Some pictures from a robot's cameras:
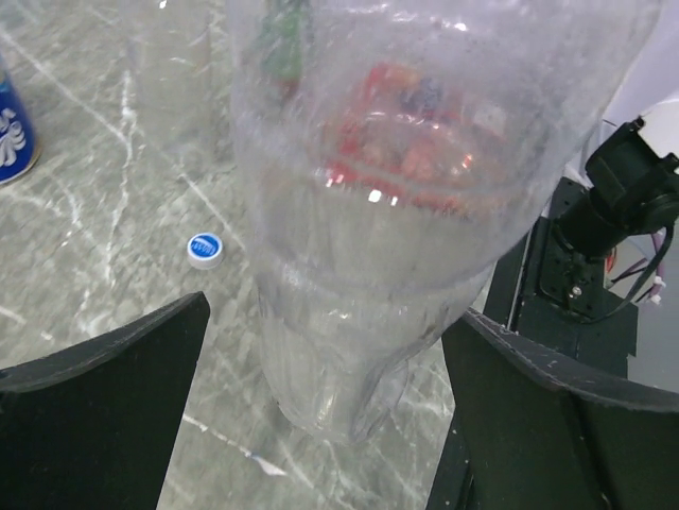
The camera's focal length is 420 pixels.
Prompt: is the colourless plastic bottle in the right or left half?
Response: left

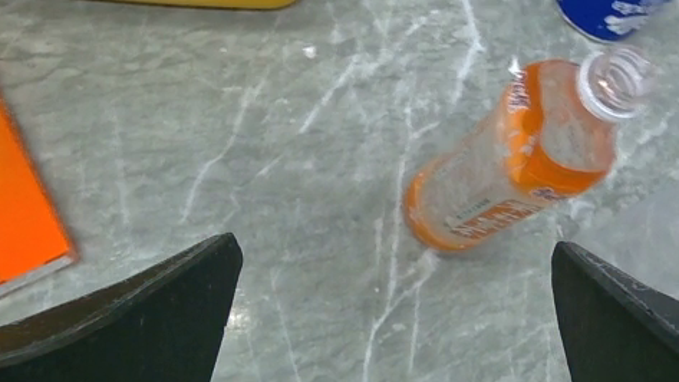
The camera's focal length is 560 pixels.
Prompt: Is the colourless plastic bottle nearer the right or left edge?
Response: right

